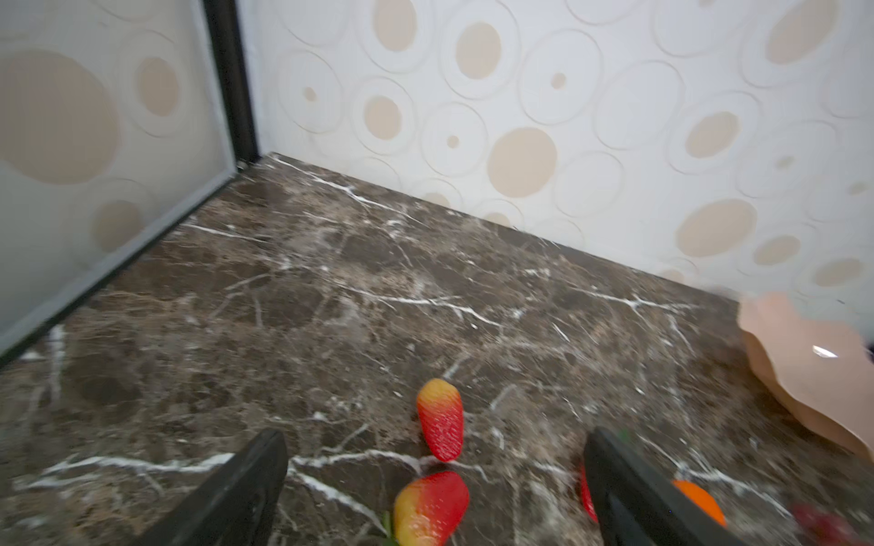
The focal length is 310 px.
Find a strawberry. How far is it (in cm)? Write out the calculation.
Pixel: (438, 401)
Edges: (421, 424), (463, 415)
Span in the image = √((463 - 421)² + (424 - 415)²) = 43 px
Real span ≈ 3.5 cm
Distance = focal length × real span / span in the image = 310 × 3.5 / 43 = 25.2 cm
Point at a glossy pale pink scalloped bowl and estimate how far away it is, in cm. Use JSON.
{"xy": [784, 342], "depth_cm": 47.3}
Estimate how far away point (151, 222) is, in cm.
39.2
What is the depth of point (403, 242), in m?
0.433
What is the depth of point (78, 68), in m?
0.280
